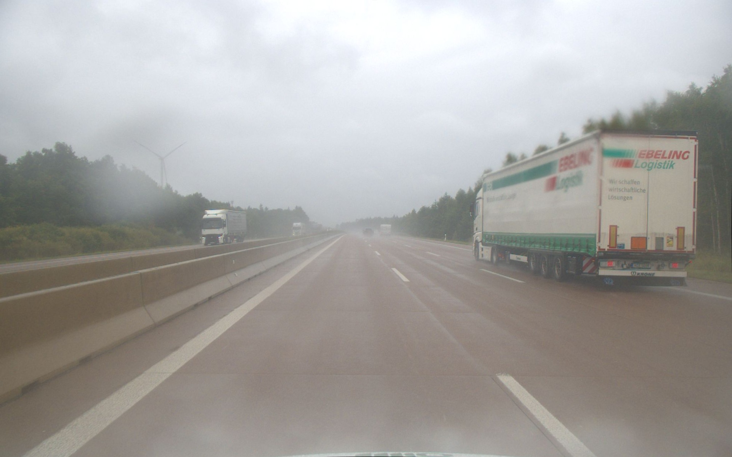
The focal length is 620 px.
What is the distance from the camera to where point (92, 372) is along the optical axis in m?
6.53

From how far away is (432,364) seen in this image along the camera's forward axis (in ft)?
23.2

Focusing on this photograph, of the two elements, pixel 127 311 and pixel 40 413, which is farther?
pixel 127 311

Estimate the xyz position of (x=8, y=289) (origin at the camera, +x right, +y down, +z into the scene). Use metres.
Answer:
(-5.65, 0.97, 9.59)

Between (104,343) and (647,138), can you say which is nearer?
(104,343)

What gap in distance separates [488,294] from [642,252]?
3.83 metres

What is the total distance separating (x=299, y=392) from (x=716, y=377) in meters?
4.45

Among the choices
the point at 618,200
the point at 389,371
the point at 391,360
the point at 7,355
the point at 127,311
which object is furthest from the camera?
the point at 618,200

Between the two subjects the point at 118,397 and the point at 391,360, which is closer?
the point at 118,397

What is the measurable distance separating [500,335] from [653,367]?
7.80 feet

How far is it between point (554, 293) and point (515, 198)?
8742mm

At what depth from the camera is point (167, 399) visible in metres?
5.44

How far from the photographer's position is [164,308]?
32.7 feet

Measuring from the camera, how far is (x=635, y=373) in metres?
6.71

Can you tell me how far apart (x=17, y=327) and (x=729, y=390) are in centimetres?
680

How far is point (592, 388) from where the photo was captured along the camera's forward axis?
6.08 meters

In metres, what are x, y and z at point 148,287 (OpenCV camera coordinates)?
(-3.37, 0.90, 9.28)

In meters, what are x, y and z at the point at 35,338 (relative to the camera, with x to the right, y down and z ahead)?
(-3.27, 1.05, 5.97)

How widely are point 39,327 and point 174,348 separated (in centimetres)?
205

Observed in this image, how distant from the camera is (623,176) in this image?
1471 centimetres

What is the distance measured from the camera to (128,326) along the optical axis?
26.9 feet

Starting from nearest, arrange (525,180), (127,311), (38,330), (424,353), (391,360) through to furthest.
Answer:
(38,330) < (391,360) < (424,353) < (127,311) < (525,180)

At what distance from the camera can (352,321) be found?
33.7ft
